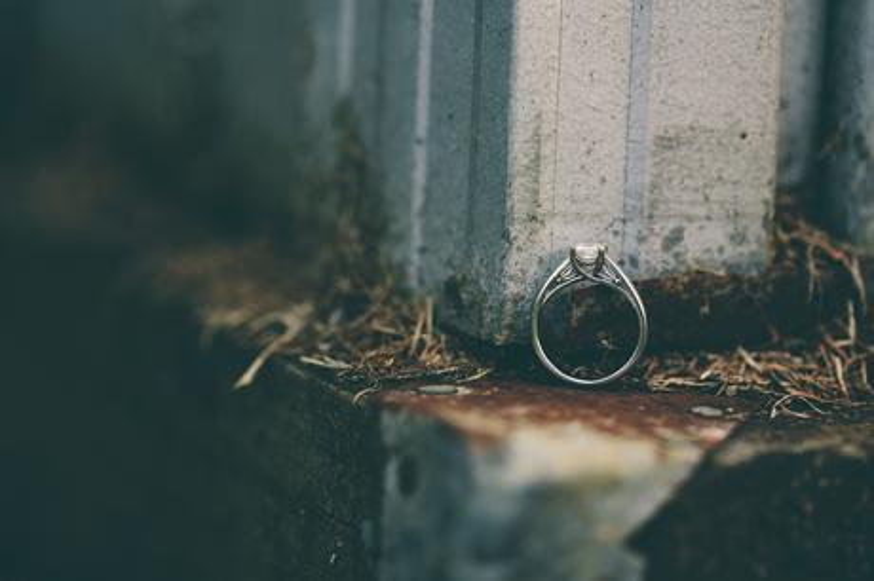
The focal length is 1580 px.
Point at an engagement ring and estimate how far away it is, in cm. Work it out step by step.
Location: (586, 278)
Edge pixels: (588, 245), (589, 384)
Size in the image = √((589 - 588)² + (384 - 245)²) = 139 px
Actual size ≈ 2.4 cm
Depth = focal length × actual size / size in the image = 1580 × 2.4 / 139 = 27.3 cm
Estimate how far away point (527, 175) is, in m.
0.27
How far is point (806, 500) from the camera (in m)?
0.25
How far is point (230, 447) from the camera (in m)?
0.32
